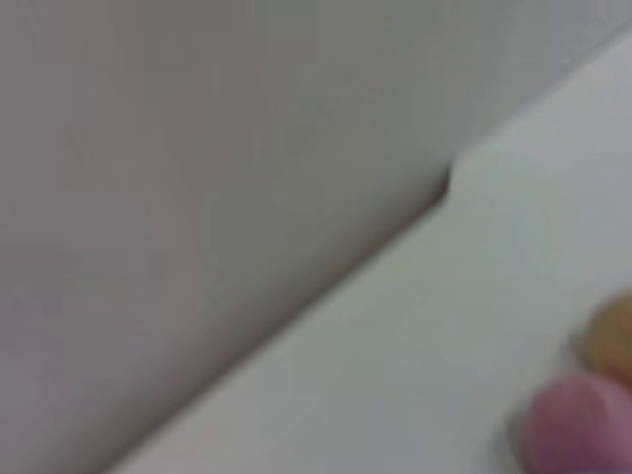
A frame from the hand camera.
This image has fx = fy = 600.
Need depth of the point at (299, 436) from the camera. Report lengths in meters. A rough figure will do. -> Roughly 0.34 m
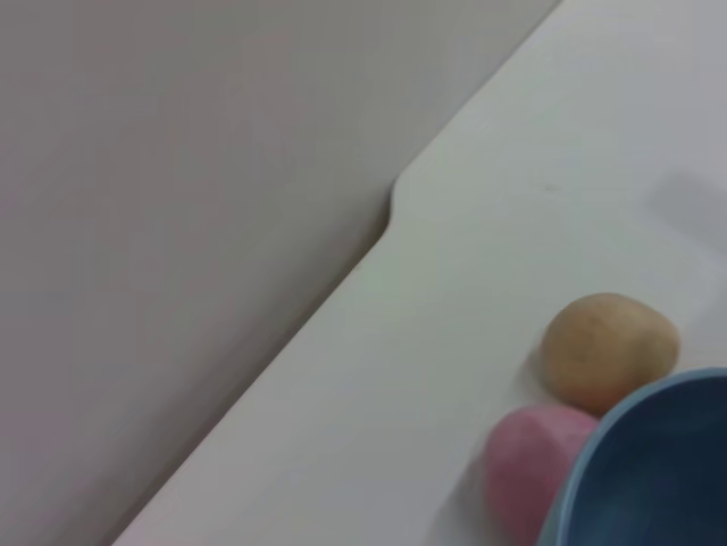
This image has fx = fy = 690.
Need depth of the point at (116, 481) from the camera. Report lengths in meters. A rough figure will do. -> Roughly 0.37 m
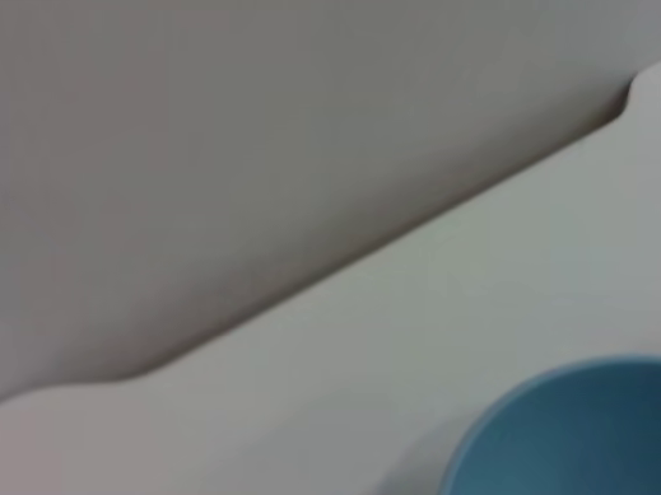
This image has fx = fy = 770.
Need depth of the point at (199, 415) from the camera. Report lengths in meters. A rough figure will do. -> Roughly 0.32 m
